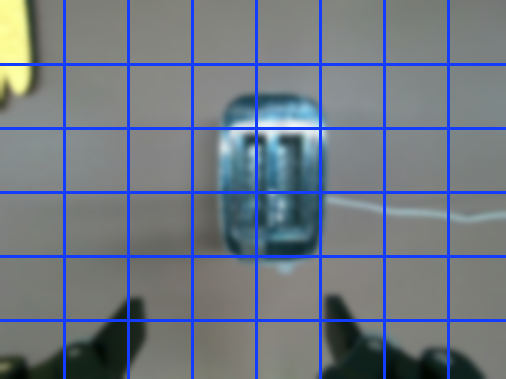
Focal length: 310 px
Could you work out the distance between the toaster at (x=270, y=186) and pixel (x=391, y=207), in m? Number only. 0.322
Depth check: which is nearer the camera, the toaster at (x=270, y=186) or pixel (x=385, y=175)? toaster at (x=270, y=186)
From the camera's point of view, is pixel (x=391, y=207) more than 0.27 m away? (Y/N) Y.
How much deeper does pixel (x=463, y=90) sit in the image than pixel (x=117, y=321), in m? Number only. 0.472
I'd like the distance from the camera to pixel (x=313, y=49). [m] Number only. 0.586
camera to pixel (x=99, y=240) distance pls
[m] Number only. 0.630
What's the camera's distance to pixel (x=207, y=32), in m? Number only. 0.581
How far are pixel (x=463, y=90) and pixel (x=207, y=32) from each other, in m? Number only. 0.511
